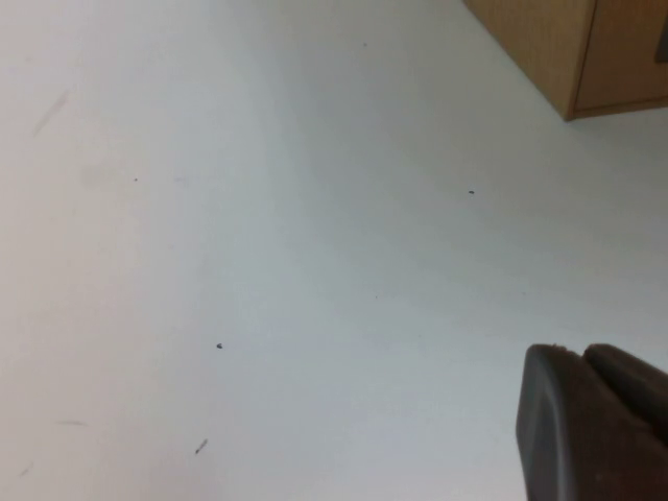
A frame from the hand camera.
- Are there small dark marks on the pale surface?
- Yes, there are
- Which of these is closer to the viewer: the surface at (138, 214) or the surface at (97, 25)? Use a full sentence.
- The surface at (138, 214) and the surface at (97, 25) differ in depth, and the closer of them is the surface at (138, 214).
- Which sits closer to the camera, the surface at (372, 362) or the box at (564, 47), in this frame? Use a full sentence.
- Weighing the surface at (372, 362) against the box at (564, 47) for camera distance, the nearer is the surface at (372, 362).
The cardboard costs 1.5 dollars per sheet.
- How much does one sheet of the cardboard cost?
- 1.5 dollars
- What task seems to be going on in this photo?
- Unclear; no object is being held
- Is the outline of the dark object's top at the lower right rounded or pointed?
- Rounded
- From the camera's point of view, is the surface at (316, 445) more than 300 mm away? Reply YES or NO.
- NO
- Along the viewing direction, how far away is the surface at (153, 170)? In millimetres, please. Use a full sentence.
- The camera sees the surface at (153, 170) at a depth of 337 mm.
